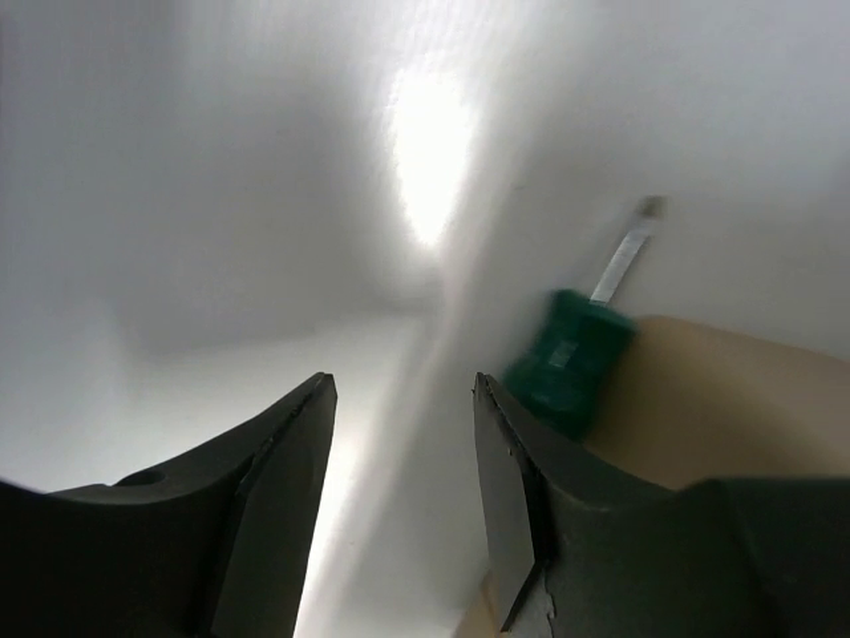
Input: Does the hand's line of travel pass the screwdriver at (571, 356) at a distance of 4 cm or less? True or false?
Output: False
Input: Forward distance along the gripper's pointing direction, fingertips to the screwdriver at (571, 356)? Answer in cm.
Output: 1.4 cm
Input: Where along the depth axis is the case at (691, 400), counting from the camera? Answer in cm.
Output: 14.7 cm
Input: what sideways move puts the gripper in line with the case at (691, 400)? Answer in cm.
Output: 8.2 cm right
